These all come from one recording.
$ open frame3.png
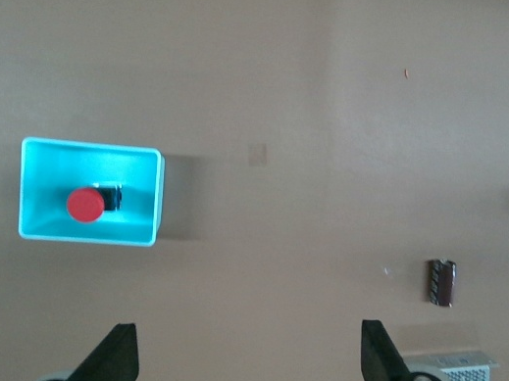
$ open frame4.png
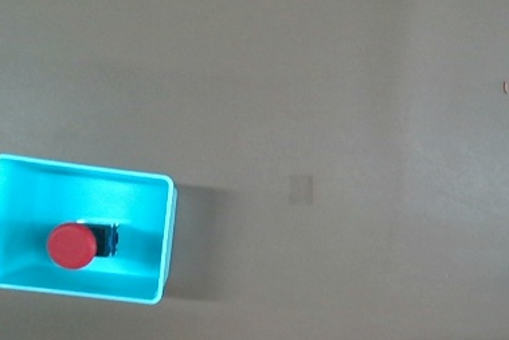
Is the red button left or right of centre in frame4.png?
Left.
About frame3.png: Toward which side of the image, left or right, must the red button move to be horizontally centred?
Right.
